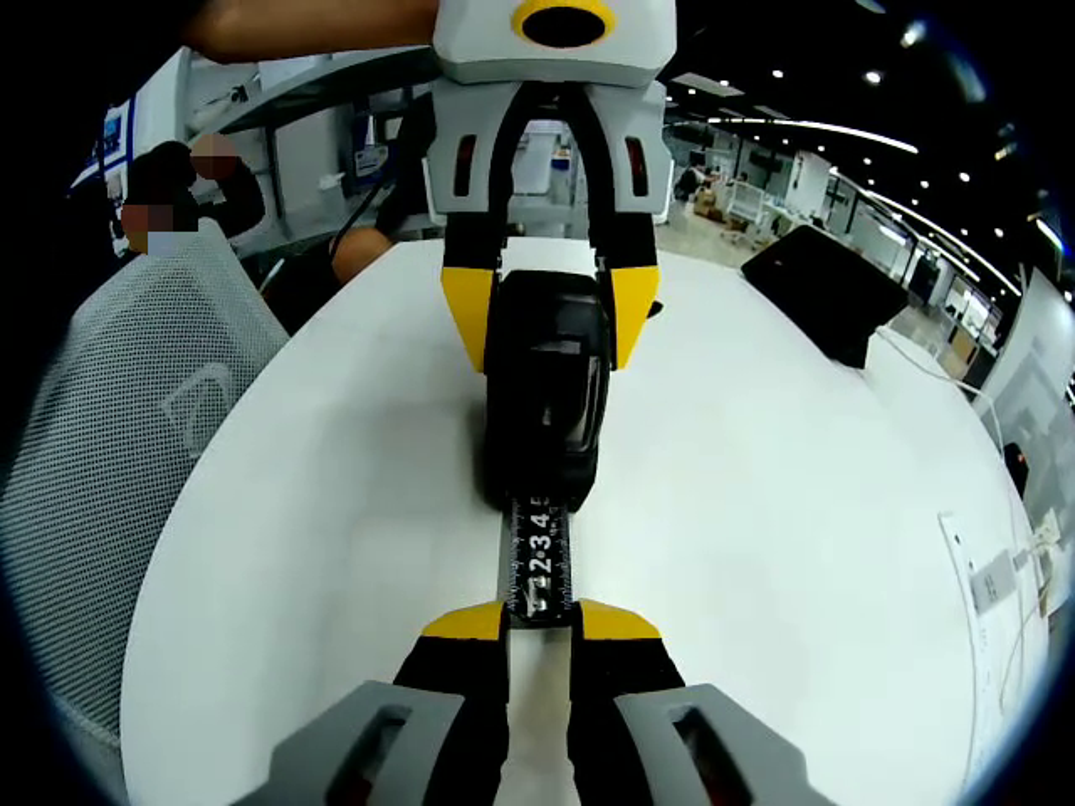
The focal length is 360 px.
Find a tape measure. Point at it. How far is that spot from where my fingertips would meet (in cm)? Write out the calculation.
Where the fingertips would meet: pixel (553, 590), depth ≈ 12.5 cm
Tape measure: pixel (540, 571), depth ≈ 12.6 cm
Forward = object depth - fingertip depth = 12.6 - 12.5 = 0.1 cm
Right of the fingertips ≈ -0.5 cm
Down from the fingertips ≈ -0.8 cm
Total distance = √(forward² + right² + down²) = √(0.1² + (-0.5)² + (-0.8)²) = 0.9 cm
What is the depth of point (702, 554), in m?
0.15
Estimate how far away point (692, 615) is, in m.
0.13
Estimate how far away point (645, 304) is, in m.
0.14
